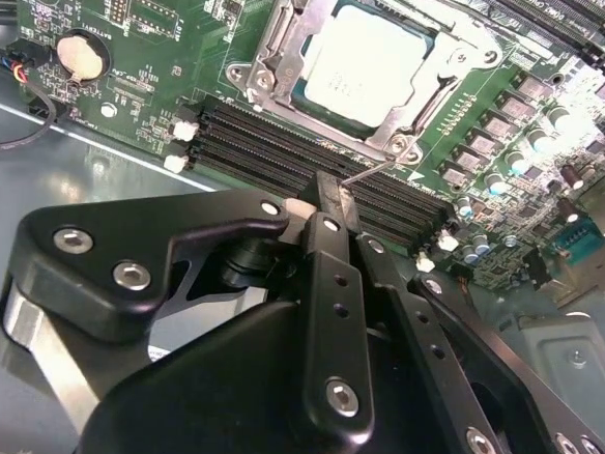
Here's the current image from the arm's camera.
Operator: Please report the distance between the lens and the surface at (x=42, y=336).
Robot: 0.068 metres.
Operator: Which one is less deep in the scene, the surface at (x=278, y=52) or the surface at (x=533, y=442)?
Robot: The surface at (x=533, y=442).
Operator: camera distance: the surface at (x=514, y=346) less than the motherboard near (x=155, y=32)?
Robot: No.
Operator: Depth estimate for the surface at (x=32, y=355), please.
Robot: 0.073 metres.
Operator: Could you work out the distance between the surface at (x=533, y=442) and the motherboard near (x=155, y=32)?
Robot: 0.193 metres.
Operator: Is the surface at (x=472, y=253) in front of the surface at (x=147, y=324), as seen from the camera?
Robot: No.
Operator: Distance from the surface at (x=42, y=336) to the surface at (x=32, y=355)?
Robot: 0.008 metres.
